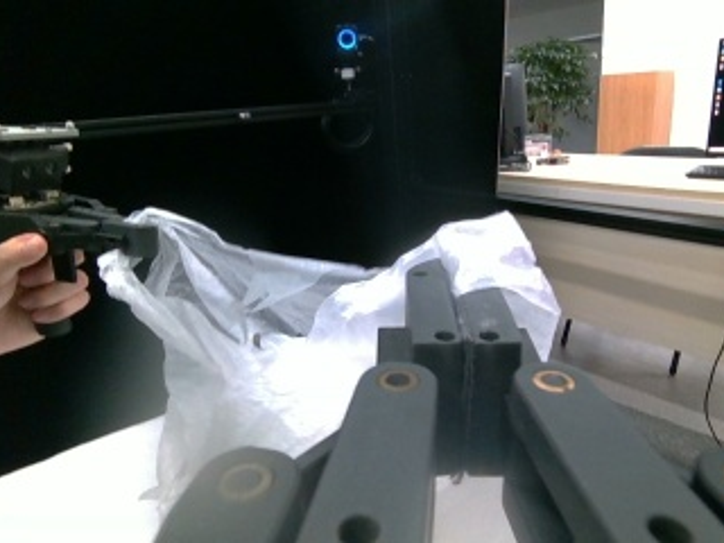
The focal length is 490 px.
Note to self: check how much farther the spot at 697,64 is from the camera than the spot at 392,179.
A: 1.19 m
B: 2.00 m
B: 2.00 m
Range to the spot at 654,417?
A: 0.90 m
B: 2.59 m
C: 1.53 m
C: 1.53 m
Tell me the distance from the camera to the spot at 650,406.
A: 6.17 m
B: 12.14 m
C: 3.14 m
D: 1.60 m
D: 1.60 m
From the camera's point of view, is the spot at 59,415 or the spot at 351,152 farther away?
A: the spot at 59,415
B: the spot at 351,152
B: the spot at 351,152
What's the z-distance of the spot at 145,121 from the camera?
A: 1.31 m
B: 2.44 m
A: 1.31 m
